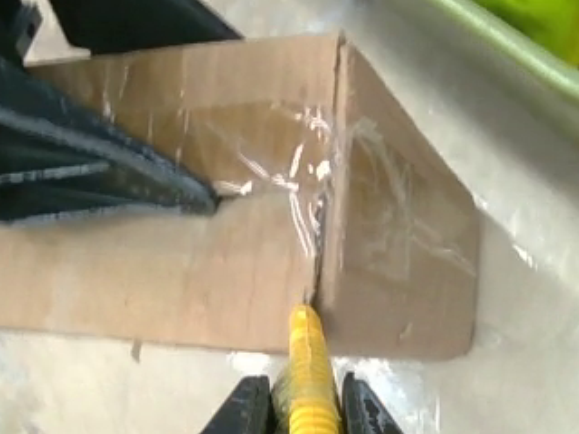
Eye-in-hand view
The depth of the surface at x=395, y=234 is 262 millimeters.
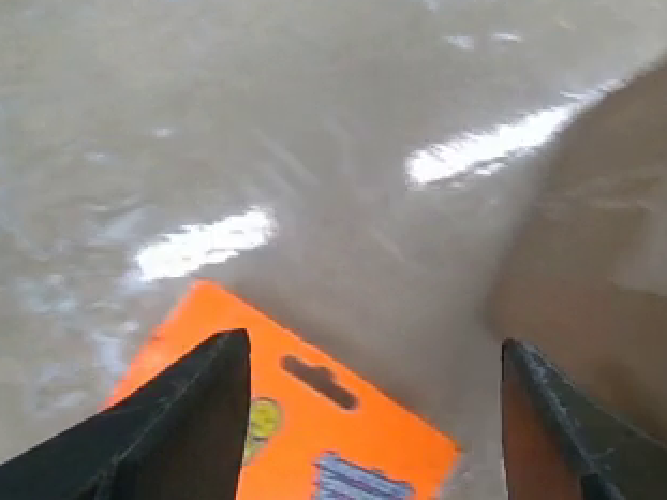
The depth of the surface at x=318, y=275 is 308 millimeters.
